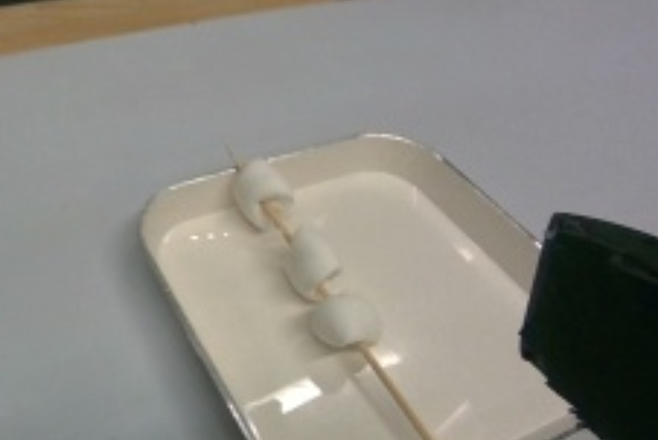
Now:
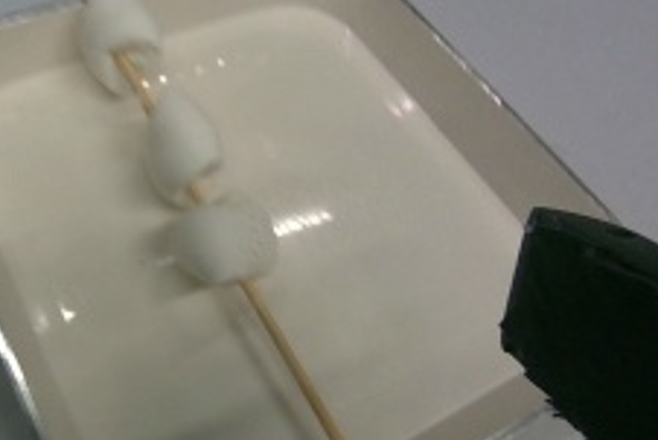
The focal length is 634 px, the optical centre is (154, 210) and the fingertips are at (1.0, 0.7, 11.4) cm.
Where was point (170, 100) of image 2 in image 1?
[304, 230]
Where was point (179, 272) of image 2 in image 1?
[315, 342]
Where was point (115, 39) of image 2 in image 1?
[264, 192]
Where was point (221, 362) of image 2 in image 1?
[347, 401]
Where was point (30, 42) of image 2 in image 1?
[203, 194]
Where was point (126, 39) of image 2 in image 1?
[272, 193]
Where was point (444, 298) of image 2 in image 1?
[500, 366]
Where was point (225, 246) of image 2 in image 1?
[349, 320]
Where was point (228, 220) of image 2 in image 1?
[349, 304]
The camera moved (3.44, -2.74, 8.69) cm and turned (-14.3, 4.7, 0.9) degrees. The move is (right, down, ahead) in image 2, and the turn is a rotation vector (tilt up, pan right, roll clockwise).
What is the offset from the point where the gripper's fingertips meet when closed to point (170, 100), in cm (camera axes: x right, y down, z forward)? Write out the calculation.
Match in image 1: (304, 230)
Lens distortion: small
Corrected for the turn = (304, 230) rotated by (14.3, -4.7, -0.9) degrees = (252, 68)
Disparity in x = 252 - 170 = 82 px
Pixels from centre = 252 - 154 = 98 px
Depth = (focal length * move right - pixels from centre * move ahead) / disparity = (634 * 3.44 - 98 * 8.69) / 82 = (2180.96 - 851.62) / 82 = 1329.34 / 82 = 16.2 cm
Right of the camera = (x - centre x) * depth / focal length = (170 - 154) * 16.2 / 634 = 0.4 cm
Down from the camera = (y - centre y) * depth / focal length = (100 - 210) * 16.2 / 634 = -2.8 cm
Offset = (right, down, depth) - fingertips = (0.4, -2.8, 16.2) - (1.0, 0.7, 11.4) = (-0.6, -3.5, 4.8) cm
If I closed now, would that point be between the fingertips? no
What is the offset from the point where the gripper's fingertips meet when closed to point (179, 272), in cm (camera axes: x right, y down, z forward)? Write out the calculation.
Match in image 1: (315, 342)
Lens distortion: small
Corrected for the turn = (315, 342) rotated by (14.3, -4.7, -0.9) degrees = (259, 179)
Disparity in y = 179 - 272 = -93 px
Pixels from centre = 179 - 210 = -31 px
Depth = (focal length * move down - pixels from centre * move ahead) / disparity = (634 * (-2.74) - (-31) * 8.69) / (-93) = (-1737.16 - (-269.39)) / (-93) = -1467.77 / (-93) = 15.8 cm
Right of the camera = (x - centre x) * depth / focal length = (179 - 154) * 15.8 / 634 = 0.6 cm
Down from the camera = (y - centre y) * depth / focal length = (272 - 210) * 15.8 / 634 = 1.5 cm
Offset = (right, down, depth) - fingertips = (0.6, 1.5, 15.8) - (1.0, 0.7, 11.4) = (-0.4, 0.8, 4.4) cm
If I closed now, would that point be between the fingertips? no
